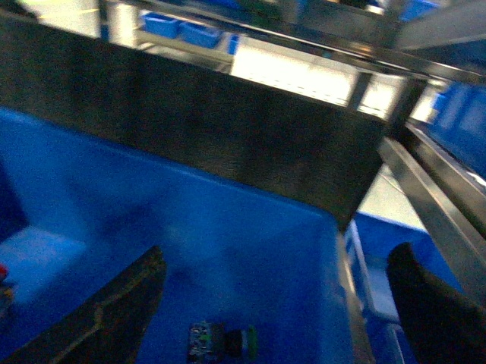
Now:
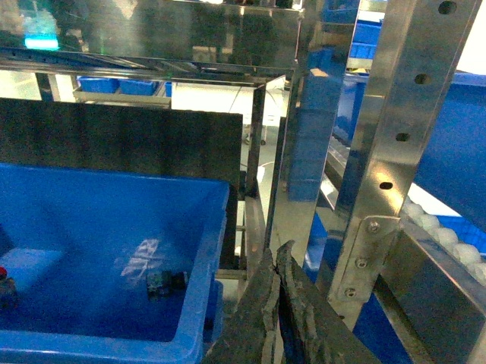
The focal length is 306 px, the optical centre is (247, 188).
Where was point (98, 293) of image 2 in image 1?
hidden
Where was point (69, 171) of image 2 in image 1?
[110, 147]
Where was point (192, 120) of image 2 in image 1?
[307, 111]
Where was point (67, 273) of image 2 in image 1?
[85, 283]
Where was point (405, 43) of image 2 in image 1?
out of view
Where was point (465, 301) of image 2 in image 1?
out of view
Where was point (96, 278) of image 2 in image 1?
hidden
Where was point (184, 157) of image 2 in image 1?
[277, 164]
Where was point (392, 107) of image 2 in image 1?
out of view
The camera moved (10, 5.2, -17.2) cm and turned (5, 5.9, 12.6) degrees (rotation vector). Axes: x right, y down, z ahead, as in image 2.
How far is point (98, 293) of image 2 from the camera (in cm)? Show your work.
Match in image 1: hidden, so can't triangulate
Estimated depth ≈ 48.7 cm
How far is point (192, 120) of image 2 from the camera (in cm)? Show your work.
Match in image 1: (307, 111)
Lens distortion: small
With the camera's turn undone = (307, 111) rotated by (-5, -5.9, -12.6) degrees = (260, 132)
Parallax in x = 260 − 192 = 68 px
Pixels from centre = 260 − 247 = 13 px
Depth = (focal length × move right − pixels from centre × move ahead) ÷ parallax = (306 × 10 − 13 × (-17.2)) ÷ 68 = (3060 − (-223.6)) ÷ 68 = 3283.6 ÷ 68 = 48.3 cm
